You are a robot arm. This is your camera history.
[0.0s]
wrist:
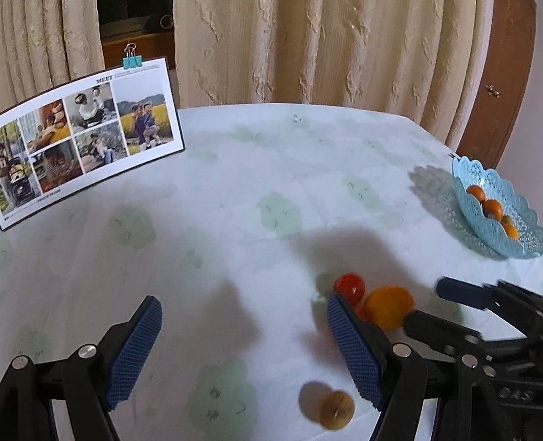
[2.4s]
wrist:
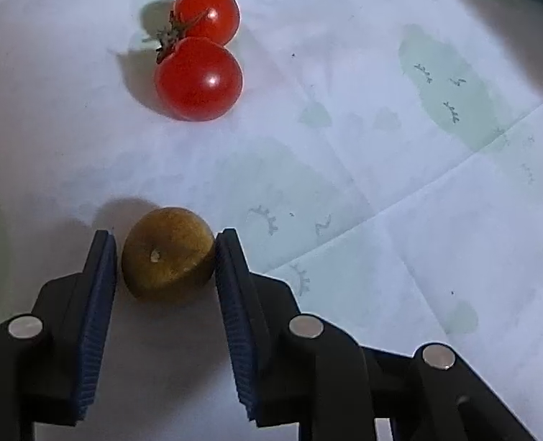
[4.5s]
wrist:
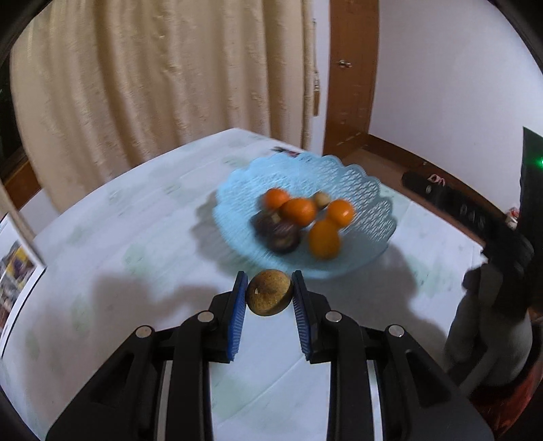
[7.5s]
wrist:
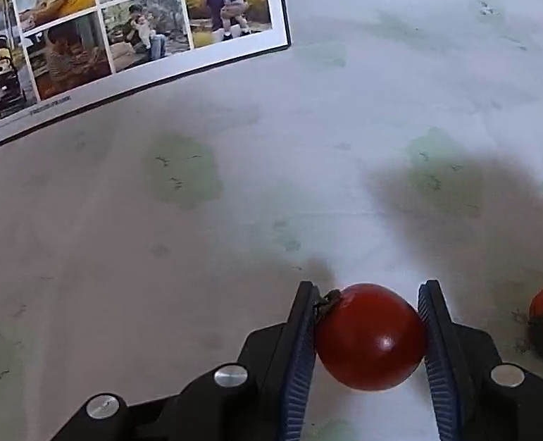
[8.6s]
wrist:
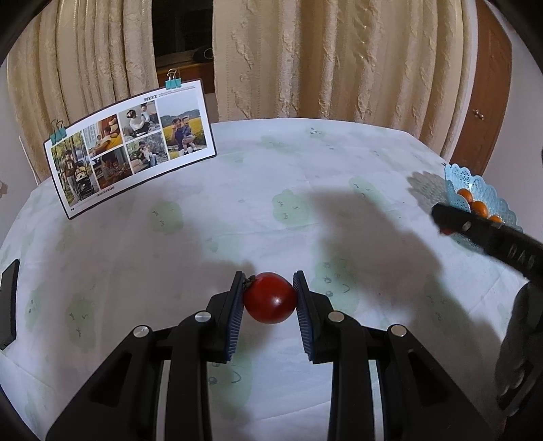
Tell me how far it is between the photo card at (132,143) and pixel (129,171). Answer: Estimated: 0.045 meters.
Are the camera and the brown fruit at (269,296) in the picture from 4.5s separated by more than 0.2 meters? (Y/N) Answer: N
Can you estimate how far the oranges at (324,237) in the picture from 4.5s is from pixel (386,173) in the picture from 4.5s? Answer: That's roughly 1.997 meters.
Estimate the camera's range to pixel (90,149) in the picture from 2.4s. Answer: About 0.134 meters from the camera.
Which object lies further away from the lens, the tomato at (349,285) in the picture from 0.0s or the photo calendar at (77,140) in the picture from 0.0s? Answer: The photo calendar, it's more distant.
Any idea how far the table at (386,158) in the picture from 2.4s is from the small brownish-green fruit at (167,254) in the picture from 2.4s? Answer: About 0.092 meters, straight-line.
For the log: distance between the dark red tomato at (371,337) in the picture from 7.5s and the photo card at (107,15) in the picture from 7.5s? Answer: They're about 0.293 meters apart.
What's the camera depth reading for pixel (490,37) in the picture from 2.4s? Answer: I'd estimate 0.218 meters.
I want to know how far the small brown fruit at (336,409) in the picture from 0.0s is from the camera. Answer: Maybe 0.121 meters.
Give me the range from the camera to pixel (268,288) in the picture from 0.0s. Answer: I'd estimate 0.203 meters.
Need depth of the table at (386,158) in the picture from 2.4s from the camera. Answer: About 0.163 meters from the camera.
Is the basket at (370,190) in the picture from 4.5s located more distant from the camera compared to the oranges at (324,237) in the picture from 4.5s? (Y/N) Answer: Y
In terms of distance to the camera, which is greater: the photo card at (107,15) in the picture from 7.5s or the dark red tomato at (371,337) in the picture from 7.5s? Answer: The farther one is the photo card.
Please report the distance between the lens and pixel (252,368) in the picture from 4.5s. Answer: About 0.152 meters from the camera.
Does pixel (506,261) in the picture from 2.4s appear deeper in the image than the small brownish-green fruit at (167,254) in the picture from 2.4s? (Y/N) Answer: Y
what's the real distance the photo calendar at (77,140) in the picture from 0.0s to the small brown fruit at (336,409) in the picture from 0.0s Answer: About 0.369 meters apart.
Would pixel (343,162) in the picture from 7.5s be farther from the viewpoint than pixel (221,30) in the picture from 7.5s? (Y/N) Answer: N
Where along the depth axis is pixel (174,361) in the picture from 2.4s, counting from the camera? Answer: 0.118 meters, roughly.
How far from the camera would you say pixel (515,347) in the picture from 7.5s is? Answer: Close to 0.159 meters.
